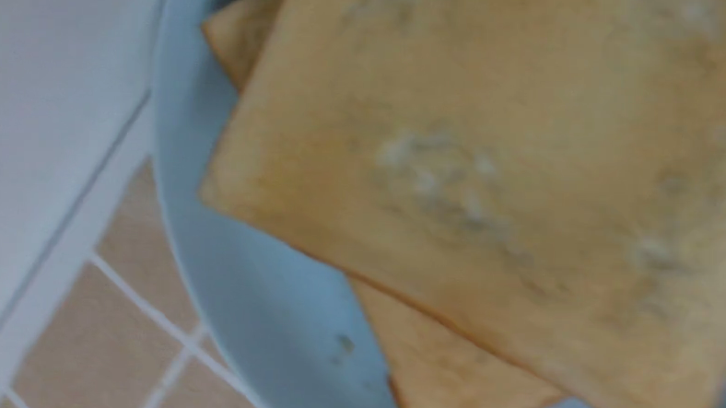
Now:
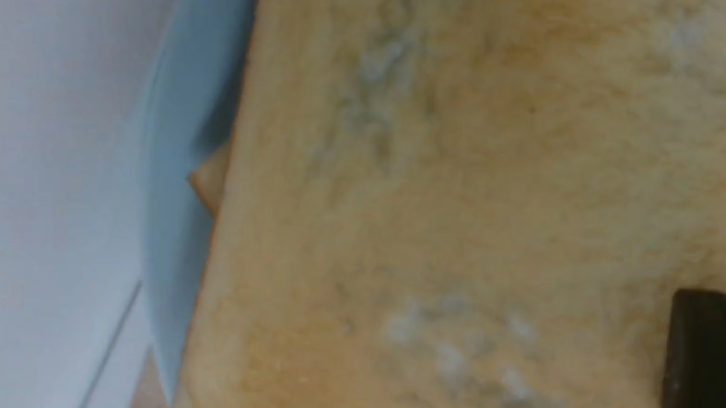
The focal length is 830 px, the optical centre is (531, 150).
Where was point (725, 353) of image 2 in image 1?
on the gripper
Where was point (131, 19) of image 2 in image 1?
out of view
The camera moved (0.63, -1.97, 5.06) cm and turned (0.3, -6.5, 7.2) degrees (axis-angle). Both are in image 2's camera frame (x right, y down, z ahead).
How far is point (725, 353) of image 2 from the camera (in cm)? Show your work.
In image 1: it moves with the camera, so can't triangulate
Estimated depth ≈ 9.7 cm
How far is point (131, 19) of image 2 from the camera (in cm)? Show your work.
In image 1: out of view, so can't triangulate
Estimated depth ≈ 15.7 cm
